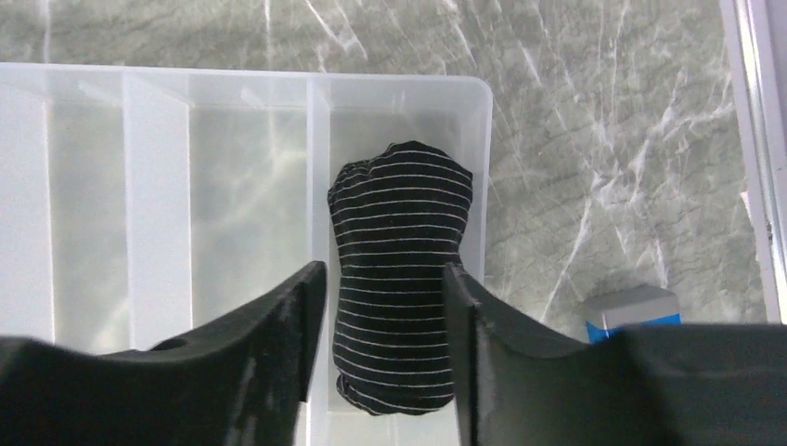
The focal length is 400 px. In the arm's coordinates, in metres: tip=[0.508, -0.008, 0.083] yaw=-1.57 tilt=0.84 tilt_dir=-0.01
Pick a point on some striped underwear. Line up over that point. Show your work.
Striped underwear: pixel (400, 194)
Where the gripper would land: (386, 265)
Error right in the picture ≈ 0.006 m
Error up in the picture ≈ 0.029 m
Picture right, in the arm's axes = (cos(yaw), sin(yaw)) = (cos(-1.57), sin(-1.57)) = (0.001, -1.000)
Picture up, in the arm's axes = (-sin(yaw), cos(yaw)) = (1.000, 0.001)
Move = error right × picture right + error up × picture up = 0.006 × (0.001, -1.000) + 0.029 × (1.000, 0.001) = (0.029, -0.006) m
Target = tip + move = (0.508, -0.008) + (0.029, -0.006) = (0.537, -0.014) m
Distance to move = √(0.029² + (-0.006)²) = 0.030 m
Lined up already (within 0.02 m)? 0.030 ≥ 0.02, so no
